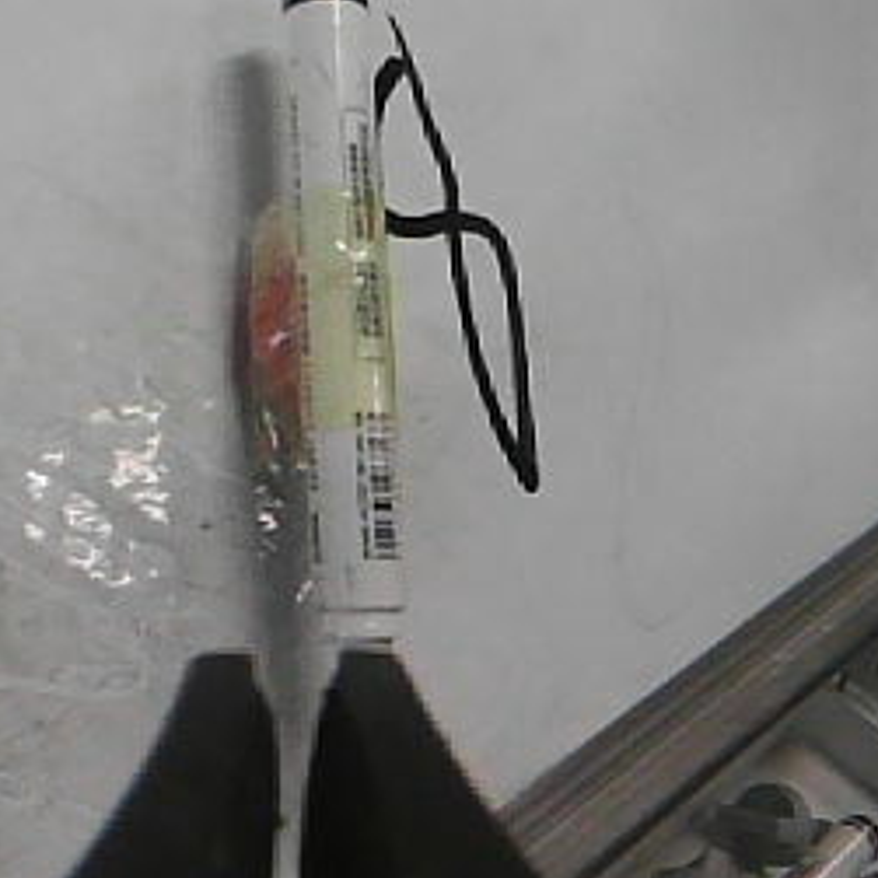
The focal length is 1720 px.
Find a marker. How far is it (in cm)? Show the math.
Location: (337, 183)
Opposite edges: (297, 305), (388, 300)
Apparent size = sqrt((388 - 297)**2 + (305 - 300)**2) = 91 px
Actual size ~ 1.6 cm
Distance from the camera = focal length * actual size / apparent size = 1720 * 1.6 / 91 = 30.2 cm
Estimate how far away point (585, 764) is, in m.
0.327
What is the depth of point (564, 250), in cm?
36.2
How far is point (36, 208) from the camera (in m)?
0.270
